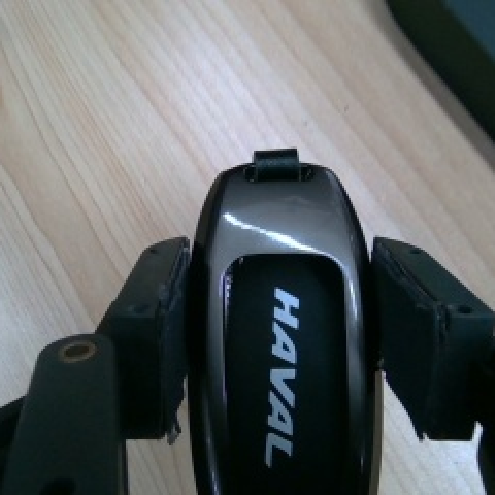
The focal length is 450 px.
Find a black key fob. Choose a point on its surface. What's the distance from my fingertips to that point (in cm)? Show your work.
Where the fingertips would meet: pixel (278, 273), depth ≈ 11.2 cm
Black key fob: pixel (283, 376), depth ≈ 8.4 cm
Ahead = object depth - fingertip depth = 8.4 - 11.2 = -2.8 cm
Right of the fingertips ≈ -0.1 cm
Down from the fingertips ≈ 1.8 cm
Distance = sqrt(ahead^2 + right^2 + down^2) = sqrt((-2.8)^2 + (-0.1)^2 + 1.8^2) = 3.3 cm
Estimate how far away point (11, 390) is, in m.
0.168
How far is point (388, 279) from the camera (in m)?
0.087
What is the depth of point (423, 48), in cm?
19.0
